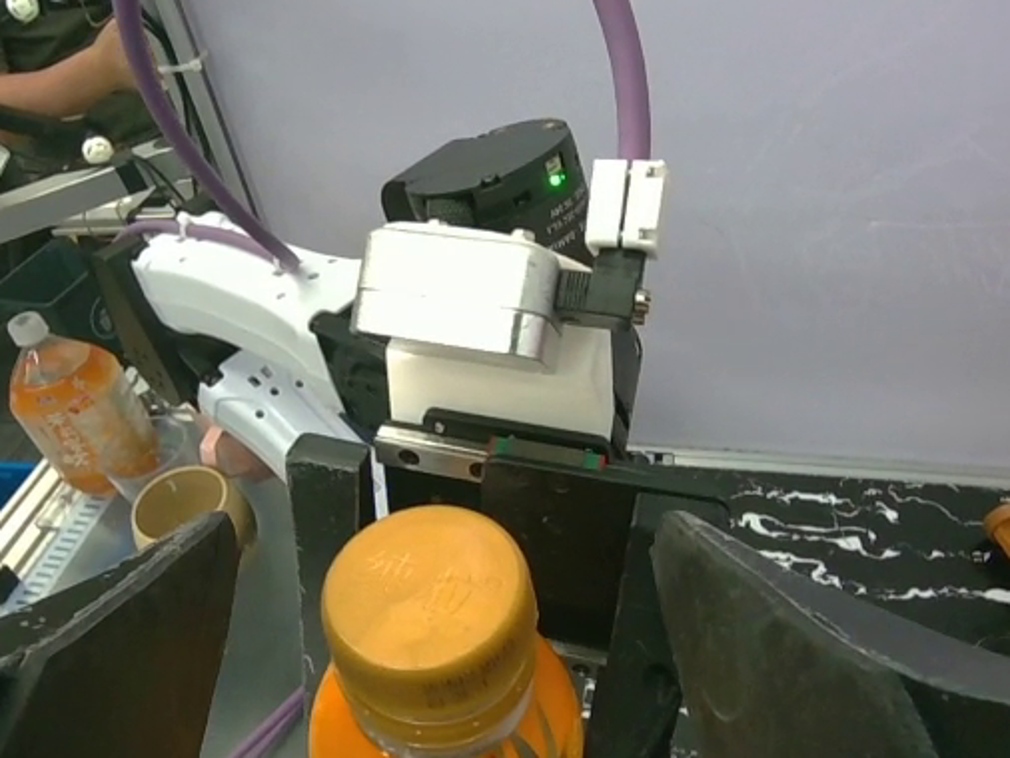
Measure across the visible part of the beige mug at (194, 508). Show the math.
True span ≈ 10.0 cm
Opposite edges: (135, 506), (252, 510)
Apparent span = √((252 − 135)² + (510 − 506)²) = 117 px
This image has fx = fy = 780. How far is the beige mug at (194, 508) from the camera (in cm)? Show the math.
Distance from the camera = focal length × true span / apparent span = 780 × 10.0 / 117 = 66.7 cm
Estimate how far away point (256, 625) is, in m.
0.667
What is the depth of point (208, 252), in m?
0.429
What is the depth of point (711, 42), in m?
0.535
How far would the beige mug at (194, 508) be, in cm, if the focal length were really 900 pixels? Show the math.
Distance from the camera = focal length × true span / apparent span = 900 × 10.0 / 117 = 76.9 cm
